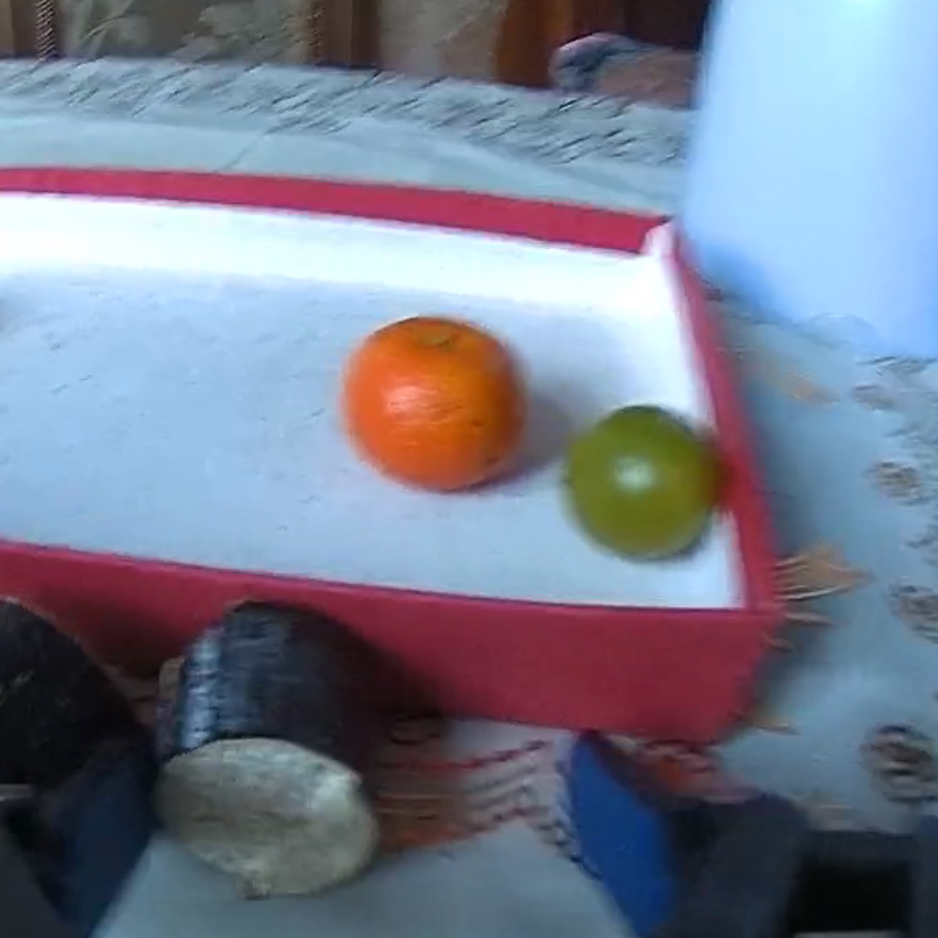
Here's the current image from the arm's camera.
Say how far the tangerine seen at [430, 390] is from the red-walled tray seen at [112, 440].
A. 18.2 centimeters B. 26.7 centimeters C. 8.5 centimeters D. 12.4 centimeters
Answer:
C
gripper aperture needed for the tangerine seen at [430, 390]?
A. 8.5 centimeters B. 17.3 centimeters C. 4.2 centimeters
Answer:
C
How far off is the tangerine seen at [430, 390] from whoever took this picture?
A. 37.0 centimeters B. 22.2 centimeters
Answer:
B
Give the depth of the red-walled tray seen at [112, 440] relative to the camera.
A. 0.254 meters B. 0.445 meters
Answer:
A
